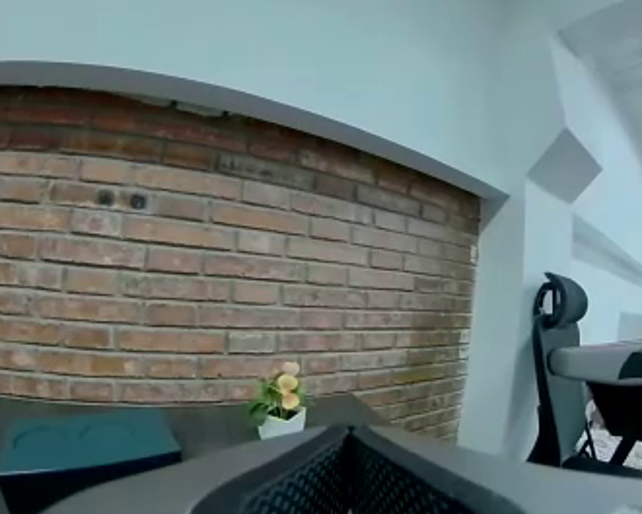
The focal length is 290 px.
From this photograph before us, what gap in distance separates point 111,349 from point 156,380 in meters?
0.118

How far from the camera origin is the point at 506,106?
3.006 ft

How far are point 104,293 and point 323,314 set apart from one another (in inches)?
20.21

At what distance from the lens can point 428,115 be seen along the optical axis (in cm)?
75.2

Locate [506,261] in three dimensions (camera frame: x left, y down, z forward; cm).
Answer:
(-62.5, 0.5, 88.0)

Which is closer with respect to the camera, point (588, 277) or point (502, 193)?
point (502, 193)

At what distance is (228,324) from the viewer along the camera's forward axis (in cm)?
65.3

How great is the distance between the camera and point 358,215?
0.803m

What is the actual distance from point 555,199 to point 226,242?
1.154m

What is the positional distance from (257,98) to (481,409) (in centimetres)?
114.5

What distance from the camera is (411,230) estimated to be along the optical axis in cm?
87.5

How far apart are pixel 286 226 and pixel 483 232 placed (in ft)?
2.385

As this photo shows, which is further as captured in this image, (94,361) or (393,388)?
(393,388)

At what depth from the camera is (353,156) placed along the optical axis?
80.5 centimetres

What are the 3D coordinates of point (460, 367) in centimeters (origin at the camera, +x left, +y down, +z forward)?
(-50.4, 39.6, 94.7)

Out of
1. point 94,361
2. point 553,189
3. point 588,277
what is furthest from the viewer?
point 588,277

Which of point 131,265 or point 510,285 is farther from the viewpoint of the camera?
point 510,285

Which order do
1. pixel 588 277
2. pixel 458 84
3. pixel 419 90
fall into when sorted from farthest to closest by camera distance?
pixel 588 277 → pixel 458 84 → pixel 419 90

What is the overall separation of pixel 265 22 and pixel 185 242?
0.522 m

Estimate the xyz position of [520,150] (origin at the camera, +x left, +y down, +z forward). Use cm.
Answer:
(-67.4, -38.4, 86.4)

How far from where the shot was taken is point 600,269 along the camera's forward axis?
1593mm

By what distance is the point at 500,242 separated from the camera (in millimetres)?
911

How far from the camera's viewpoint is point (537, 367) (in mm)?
620
